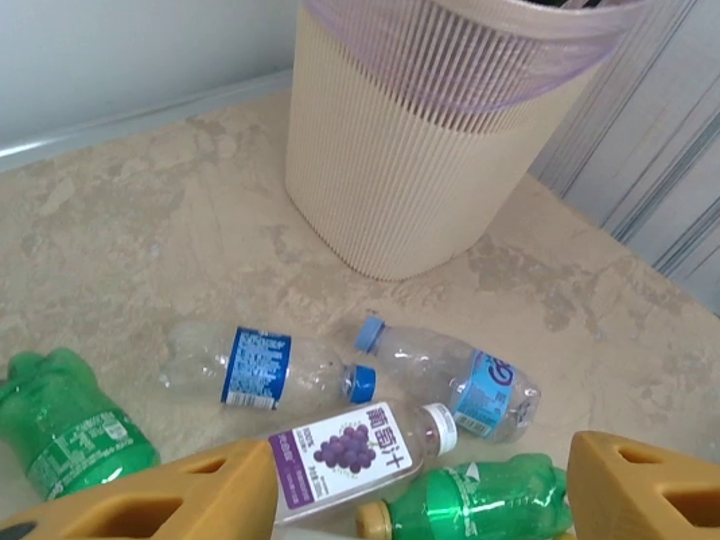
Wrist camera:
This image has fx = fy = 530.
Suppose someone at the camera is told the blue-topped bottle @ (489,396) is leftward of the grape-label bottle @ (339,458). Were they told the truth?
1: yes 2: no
2
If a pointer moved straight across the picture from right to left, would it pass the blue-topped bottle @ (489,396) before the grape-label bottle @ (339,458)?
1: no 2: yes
2
